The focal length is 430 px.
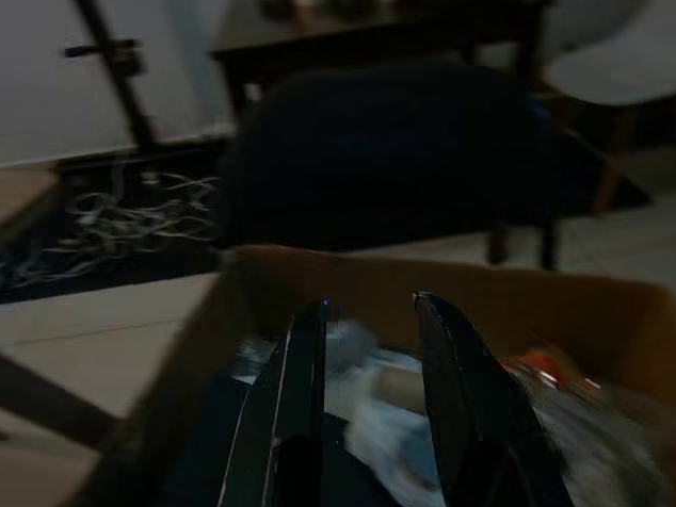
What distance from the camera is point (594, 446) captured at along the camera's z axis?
347mm

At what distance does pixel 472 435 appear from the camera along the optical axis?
2.62 inches

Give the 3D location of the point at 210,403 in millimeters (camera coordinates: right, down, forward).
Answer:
(-116, 136, 393)

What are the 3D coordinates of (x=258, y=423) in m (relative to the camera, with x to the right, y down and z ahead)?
(-0.013, 0.027, 0.069)

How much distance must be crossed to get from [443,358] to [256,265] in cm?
44.5

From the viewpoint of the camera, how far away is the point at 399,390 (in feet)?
1.389

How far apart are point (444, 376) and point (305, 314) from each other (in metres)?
0.032

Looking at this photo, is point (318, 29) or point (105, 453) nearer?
point (105, 453)

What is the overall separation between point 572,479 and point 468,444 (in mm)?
365

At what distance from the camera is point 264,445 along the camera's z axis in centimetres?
6.5

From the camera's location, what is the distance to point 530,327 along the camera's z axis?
457 millimetres

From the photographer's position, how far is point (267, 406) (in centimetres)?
7.1

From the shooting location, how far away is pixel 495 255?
1224 millimetres

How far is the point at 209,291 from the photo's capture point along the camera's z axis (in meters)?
0.467

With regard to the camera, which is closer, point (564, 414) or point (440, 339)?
point (440, 339)

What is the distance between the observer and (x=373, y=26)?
82.4cm

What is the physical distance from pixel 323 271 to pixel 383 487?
0.225 metres

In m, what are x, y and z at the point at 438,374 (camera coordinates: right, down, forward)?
(0.020, 0.024, 0.086)

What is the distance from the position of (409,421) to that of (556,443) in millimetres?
124

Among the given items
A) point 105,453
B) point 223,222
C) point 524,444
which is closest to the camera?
point 524,444

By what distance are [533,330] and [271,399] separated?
0.447 meters

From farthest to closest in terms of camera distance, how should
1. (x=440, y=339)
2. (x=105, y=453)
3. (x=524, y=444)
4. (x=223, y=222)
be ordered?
(x=223, y=222) → (x=105, y=453) → (x=440, y=339) → (x=524, y=444)

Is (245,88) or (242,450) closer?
(242,450)
